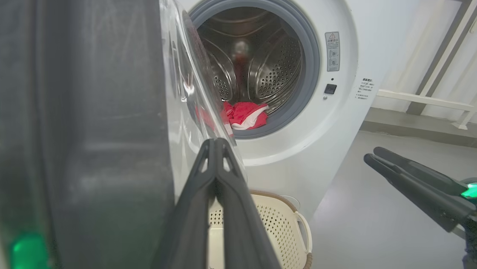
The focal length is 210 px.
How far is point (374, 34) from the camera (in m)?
0.39
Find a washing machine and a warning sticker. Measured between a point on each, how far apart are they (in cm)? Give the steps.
Washing machine: at (301, 22), depth ≈ 41.3 cm
Warning sticker: at (331, 35), depth ≈ 41.8 cm
Gap in the image plane ≈ 6.9 cm
Depth gap = 41.8 - 41.3 = 0.5 cm
Straight-line distance = sqrt(gap in the image plane^2 + depth gap^2) = sqrt(6.9^2 + 0.5^2) = 6.9 cm
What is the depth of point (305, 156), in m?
0.55
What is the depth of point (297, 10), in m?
0.40
